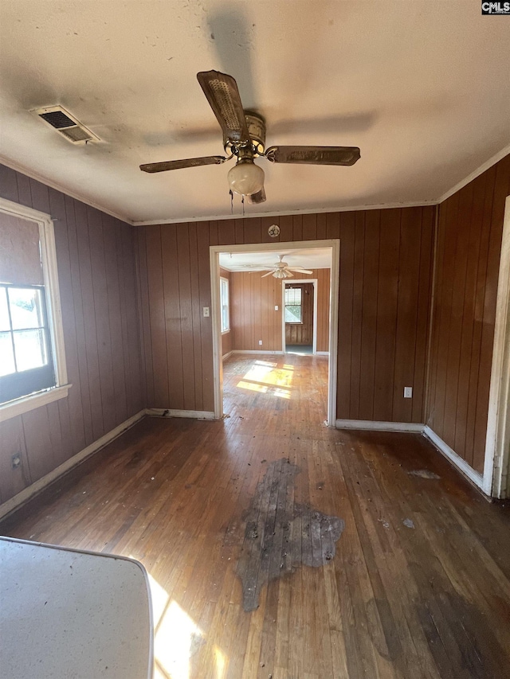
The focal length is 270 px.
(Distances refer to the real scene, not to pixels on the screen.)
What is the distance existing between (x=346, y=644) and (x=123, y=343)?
121 inches

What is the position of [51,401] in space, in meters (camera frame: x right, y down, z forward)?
(-1.69, 0.52, 2.28)

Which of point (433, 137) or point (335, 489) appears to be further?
point (335, 489)

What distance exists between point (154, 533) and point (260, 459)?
1091 millimetres

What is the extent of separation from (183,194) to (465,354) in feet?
9.28

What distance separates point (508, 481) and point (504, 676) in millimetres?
1312

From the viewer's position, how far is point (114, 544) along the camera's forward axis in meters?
1.63

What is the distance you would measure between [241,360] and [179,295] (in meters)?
3.82

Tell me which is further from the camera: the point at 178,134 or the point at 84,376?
the point at 84,376

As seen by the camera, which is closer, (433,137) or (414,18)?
(414,18)

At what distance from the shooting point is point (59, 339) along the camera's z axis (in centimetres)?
236

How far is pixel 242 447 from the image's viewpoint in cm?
278

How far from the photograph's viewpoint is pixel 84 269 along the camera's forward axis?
103 inches

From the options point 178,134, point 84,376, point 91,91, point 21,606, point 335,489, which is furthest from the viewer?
point 84,376

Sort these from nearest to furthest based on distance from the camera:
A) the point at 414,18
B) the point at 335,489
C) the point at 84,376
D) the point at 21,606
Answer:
the point at 21,606 < the point at 414,18 < the point at 335,489 < the point at 84,376

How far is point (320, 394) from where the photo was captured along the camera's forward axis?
4.28 meters

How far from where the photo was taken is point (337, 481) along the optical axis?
87.5 inches

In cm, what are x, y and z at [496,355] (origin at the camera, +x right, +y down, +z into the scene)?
(172, 11, 195)

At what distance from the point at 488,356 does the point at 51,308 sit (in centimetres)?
346

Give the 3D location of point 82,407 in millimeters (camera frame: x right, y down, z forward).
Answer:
(-1635, 642, 2600)

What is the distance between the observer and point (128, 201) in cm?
268

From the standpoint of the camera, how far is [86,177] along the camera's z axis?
2176mm

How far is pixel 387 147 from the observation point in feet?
5.84
